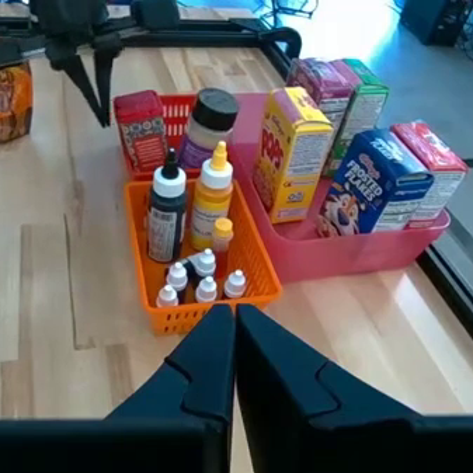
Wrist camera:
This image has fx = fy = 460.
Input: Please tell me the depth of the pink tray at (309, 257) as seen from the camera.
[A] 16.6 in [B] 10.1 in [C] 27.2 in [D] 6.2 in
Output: A
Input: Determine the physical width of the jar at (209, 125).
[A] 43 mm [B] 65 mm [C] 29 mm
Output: A
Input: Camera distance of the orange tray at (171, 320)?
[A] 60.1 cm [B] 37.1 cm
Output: B
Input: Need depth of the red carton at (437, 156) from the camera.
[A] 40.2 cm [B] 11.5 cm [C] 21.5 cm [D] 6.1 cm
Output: A
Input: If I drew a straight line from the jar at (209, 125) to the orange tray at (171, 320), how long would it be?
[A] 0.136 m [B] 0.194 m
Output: B
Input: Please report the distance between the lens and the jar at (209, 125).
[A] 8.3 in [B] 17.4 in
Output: B
